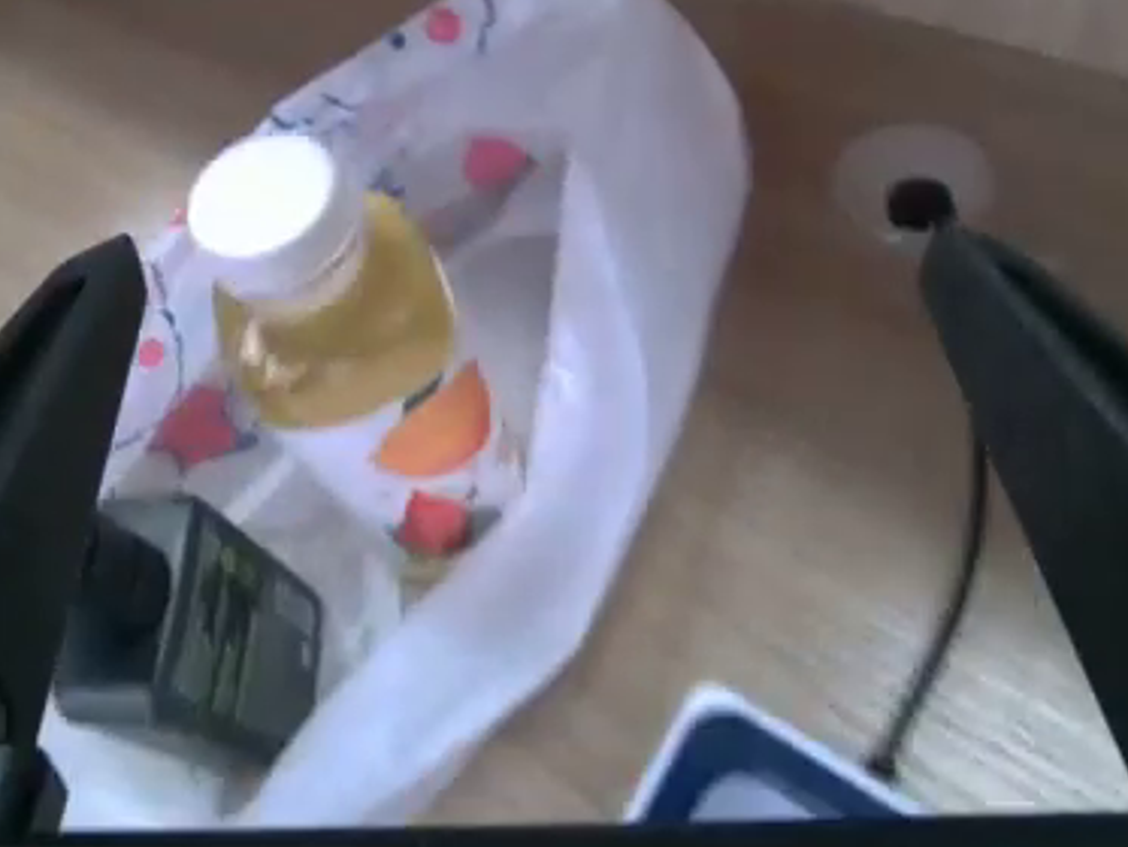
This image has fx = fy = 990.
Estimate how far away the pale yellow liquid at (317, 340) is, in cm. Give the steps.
True size ≈ 6.1 cm
Edge pixels: (242, 389), (436, 265)
Apparent size = √((436 - 242)² + (389 - 265)²) = 230 px
Depth = focal length × true size / apparent size = 990 × 6.1 / 230 = 26.3 cm
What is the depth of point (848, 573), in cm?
31.0
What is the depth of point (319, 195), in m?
0.232
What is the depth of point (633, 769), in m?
0.293
